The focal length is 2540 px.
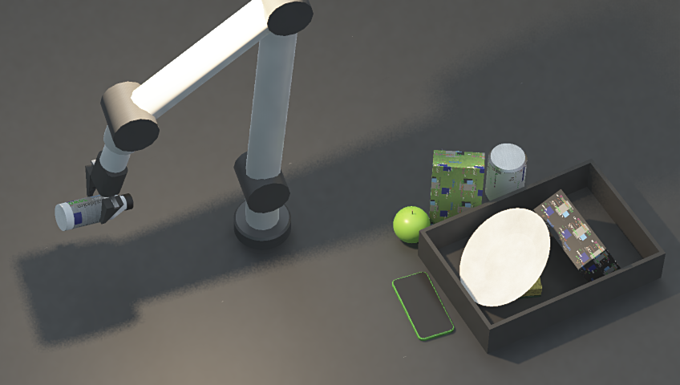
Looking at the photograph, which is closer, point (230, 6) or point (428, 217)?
point (428, 217)

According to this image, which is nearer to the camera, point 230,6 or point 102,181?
point 102,181

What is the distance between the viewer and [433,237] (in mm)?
4783

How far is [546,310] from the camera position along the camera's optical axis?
4664 mm

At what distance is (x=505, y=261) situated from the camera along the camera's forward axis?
4753 mm

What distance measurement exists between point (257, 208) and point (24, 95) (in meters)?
0.619

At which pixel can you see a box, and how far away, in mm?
(576, 237), 4709 mm

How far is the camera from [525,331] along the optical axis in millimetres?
4683

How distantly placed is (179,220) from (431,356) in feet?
1.865

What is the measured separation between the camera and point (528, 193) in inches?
190.52

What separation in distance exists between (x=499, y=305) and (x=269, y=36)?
0.718m

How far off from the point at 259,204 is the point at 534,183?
1.750ft

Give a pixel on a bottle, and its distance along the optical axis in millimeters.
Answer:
(86,211), 4618 millimeters

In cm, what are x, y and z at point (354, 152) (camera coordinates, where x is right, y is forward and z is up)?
(2.7, 497.4, 7.8)

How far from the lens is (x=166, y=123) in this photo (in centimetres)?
501.4

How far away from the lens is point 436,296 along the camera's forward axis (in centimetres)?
474.4

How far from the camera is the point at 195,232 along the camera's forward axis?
4.843 meters

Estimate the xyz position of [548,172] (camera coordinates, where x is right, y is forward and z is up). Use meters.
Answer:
(0.405, 4.949, 0.038)

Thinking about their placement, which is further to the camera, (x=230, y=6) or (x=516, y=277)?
(x=230, y=6)
